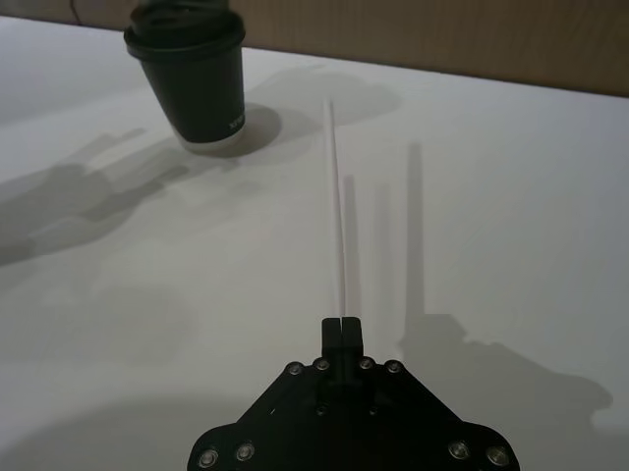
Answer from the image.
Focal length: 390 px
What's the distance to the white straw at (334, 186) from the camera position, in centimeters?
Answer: Approximately 29.6 centimeters.
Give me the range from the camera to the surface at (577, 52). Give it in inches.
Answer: Approximately 14.7 inches.
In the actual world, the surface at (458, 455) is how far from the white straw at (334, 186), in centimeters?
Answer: Approximately 22.1 centimeters.
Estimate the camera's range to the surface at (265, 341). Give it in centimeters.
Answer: Approximately 21.9 centimeters.
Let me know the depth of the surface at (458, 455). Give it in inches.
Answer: Approximately 3.9 inches.
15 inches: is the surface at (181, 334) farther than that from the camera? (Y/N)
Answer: N.
